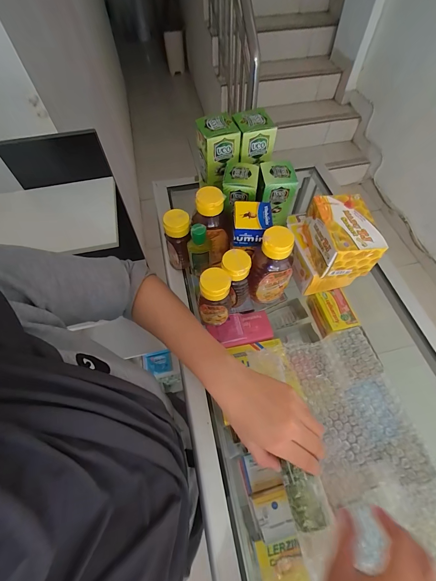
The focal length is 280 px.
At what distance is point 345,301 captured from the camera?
612 mm

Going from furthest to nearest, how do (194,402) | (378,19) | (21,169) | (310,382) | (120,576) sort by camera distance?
(378,19), (194,402), (21,169), (310,382), (120,576)

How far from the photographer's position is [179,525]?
0.854ft

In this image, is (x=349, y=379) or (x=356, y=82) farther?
(x=356, y=82)

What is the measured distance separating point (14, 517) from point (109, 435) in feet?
0.252

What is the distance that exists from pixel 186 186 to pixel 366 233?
0.385 meters

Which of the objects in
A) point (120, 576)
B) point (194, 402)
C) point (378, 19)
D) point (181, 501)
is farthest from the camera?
point (378, 19)

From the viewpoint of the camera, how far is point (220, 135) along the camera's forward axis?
0.407 m

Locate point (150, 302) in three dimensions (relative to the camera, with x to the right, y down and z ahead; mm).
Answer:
(-89, 16, 367)

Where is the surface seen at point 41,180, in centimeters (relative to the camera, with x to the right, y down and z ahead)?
(-31.1, -19.5, 48.6)

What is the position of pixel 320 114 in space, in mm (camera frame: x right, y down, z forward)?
(703, -1211, 1894)

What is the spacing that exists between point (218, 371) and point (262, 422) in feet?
0.223

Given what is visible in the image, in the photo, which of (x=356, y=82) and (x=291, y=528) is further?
(x=356, y=82)

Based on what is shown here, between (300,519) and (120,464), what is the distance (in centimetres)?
19.1

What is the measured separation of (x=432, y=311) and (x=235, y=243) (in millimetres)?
1766

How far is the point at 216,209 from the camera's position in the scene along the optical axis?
1.271 feet

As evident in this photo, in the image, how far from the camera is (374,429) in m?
0.349

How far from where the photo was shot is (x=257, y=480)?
46.1 centimetres

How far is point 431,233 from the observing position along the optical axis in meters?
1.648

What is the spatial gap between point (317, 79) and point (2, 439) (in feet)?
7.841

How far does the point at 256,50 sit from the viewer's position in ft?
4.258

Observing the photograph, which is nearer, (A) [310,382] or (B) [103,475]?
(B) [103,475]

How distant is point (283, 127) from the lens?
185.4 cm
